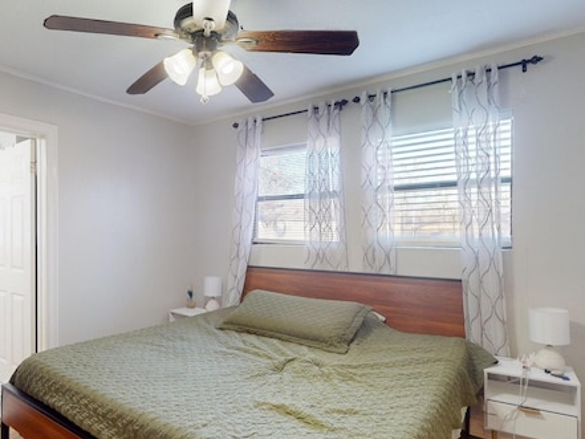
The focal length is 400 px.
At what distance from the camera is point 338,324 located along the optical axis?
2525 mm

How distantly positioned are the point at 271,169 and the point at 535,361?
2425 mm

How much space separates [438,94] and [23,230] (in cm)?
330

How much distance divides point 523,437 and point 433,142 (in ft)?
6.33

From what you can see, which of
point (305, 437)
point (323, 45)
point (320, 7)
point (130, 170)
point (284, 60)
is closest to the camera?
point (305, 437)

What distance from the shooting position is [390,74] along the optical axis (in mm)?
3089

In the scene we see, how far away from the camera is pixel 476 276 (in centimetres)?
267

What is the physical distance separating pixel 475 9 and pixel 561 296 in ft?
5.61

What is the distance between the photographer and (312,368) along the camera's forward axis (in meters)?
2.07

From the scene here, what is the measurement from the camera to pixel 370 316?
2.86 m

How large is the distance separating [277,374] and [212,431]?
0.68 meters

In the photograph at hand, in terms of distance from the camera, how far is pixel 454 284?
2773mm

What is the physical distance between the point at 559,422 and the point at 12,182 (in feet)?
13.4

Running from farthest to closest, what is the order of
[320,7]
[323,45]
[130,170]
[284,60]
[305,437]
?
[130,170], [284,60], [320,7], [323,45], [305,437]

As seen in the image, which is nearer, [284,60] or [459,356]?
[459,356]

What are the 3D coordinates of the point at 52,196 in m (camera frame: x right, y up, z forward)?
(-1.86, 0.17, 2.88)

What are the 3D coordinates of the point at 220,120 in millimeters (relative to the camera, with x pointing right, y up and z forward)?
(-742, 1003, 4015)

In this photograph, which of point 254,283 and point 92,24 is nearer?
point 92,24

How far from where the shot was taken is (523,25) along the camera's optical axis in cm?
247

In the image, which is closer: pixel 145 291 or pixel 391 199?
pixel 391 199

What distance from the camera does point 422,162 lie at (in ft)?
9.83

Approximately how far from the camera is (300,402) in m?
1.63

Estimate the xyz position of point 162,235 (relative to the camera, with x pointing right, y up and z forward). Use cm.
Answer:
(-130, -16, 381)
